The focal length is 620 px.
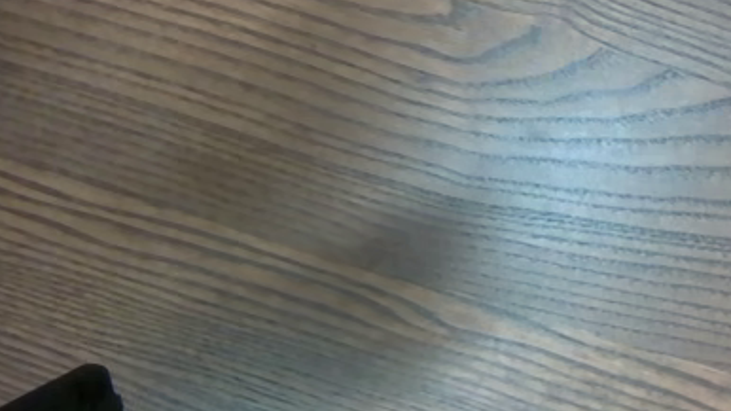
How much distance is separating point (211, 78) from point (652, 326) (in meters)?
0.22

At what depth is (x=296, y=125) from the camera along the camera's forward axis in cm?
26.4

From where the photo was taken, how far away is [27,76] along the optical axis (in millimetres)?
270

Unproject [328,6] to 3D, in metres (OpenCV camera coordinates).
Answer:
(-0.015, -0.084, 0.259)

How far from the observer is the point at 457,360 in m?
0.27

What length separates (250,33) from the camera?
0.26 metres

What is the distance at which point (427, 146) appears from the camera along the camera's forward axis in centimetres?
26.0

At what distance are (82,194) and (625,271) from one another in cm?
23.5

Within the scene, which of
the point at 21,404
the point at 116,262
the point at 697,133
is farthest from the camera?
the point at 116,262

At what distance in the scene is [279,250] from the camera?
0.27 metres

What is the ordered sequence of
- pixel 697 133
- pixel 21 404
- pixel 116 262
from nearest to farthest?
pixel 21 404, pixel 697 133, pixel 116 262

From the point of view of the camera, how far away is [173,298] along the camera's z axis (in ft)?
0.90

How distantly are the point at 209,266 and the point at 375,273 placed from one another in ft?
0.23

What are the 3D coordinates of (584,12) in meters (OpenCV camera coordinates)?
(0.093, -0.082, 0.252)

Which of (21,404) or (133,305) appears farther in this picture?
(133,305)

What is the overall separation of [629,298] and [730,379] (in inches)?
2.31

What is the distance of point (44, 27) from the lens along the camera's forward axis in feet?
0.88

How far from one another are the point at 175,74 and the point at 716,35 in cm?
23.2

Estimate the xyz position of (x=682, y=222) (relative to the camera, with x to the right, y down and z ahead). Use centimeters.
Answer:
(13.7, 0.8, 25.5)

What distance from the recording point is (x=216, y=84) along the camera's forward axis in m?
0.27

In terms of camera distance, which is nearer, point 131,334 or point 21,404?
point 21,404

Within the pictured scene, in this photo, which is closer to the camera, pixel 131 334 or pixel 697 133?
pixel 697 133

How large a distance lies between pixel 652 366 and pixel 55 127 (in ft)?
0.91
